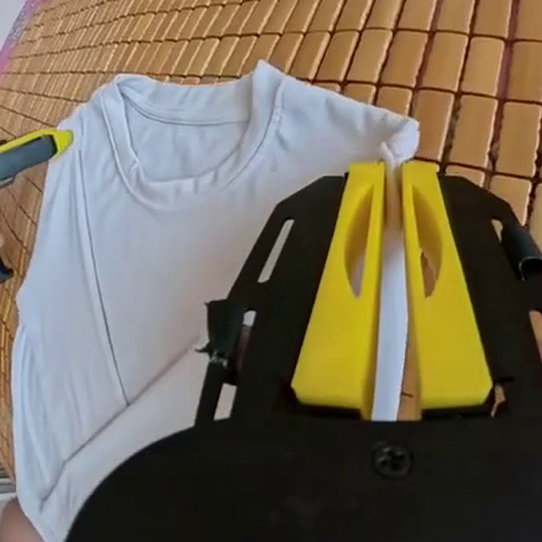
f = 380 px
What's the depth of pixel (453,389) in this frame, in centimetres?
6.0 cm.
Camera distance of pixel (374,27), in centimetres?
17.9 cm.
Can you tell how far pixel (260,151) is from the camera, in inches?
8.4 in.
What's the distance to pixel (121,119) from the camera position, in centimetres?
30.2 cm.
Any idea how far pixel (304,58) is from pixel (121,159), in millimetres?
176 mm.
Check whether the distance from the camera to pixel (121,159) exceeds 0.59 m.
No.
